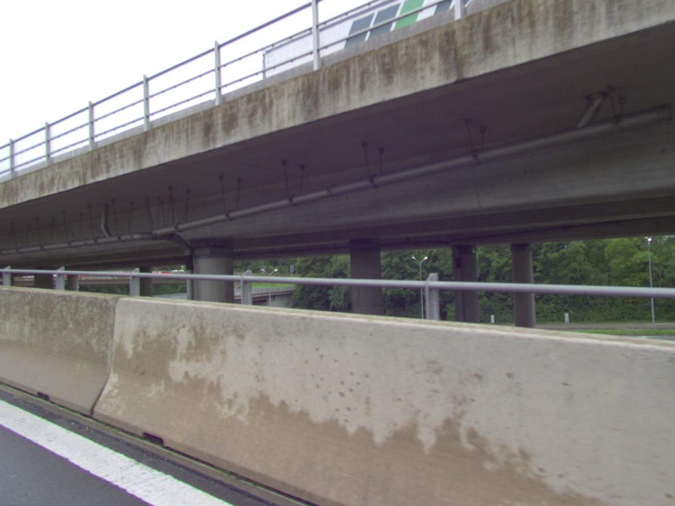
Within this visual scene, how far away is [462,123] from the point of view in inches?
332

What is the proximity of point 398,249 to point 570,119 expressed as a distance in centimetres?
2144

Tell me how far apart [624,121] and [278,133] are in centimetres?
467

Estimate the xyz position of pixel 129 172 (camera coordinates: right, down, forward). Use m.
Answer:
(-4.02, -1.51, 10.90)

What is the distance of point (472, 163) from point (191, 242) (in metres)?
10.1

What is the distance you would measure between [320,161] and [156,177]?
386cm

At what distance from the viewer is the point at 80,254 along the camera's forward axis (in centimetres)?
2042

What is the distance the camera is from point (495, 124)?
27.9 feet

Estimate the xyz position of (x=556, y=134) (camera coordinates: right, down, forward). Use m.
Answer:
(3.46, -1.82, 8.71)

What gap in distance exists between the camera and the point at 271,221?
13636 mm

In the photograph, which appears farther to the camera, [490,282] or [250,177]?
[250,177]

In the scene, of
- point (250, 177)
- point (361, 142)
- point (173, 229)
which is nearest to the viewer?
point (361, 142)

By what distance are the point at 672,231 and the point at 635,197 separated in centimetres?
1437

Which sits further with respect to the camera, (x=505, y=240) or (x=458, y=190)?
(x=505, y=240)

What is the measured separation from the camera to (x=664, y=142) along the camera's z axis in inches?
309

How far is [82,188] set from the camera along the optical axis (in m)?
12.3

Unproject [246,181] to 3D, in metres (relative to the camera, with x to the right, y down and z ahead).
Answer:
(-2.05, -1.58, 12.72)

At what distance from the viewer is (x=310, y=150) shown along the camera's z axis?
9.98 meters

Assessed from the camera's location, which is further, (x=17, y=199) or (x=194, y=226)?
(x=17, y=199)

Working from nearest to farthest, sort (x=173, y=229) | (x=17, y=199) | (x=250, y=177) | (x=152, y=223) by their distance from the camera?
(x=250, y=177) → (x=173, y=229) → (x=17, y=199) → (x=152, y=223)

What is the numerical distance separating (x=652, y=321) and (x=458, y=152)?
77734 millimetres

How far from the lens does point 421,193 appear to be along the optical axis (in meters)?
10.7

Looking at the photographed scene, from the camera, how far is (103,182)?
11.7 m
